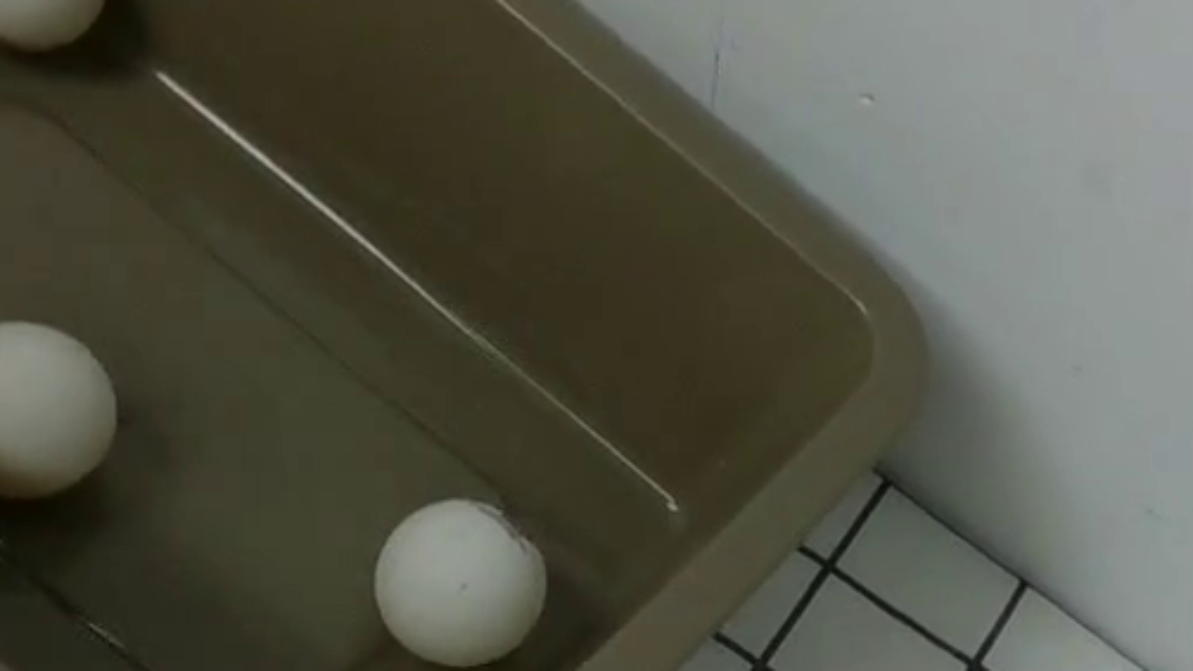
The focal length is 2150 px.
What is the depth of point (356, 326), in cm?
56.7
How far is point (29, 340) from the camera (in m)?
0.495
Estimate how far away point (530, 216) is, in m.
0.549
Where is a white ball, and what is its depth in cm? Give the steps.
Location: (454, 567)
Endpoints: (399, 525), (518, 644)
Size in the image = sqrt((518 - 399)^2 + (644 - 525)^2) = 168 px
Real size ≈ 3.9 cm
Depth = focal length * real size / size in the image = 2150 * 3.9 / 168 = 49.9 cm
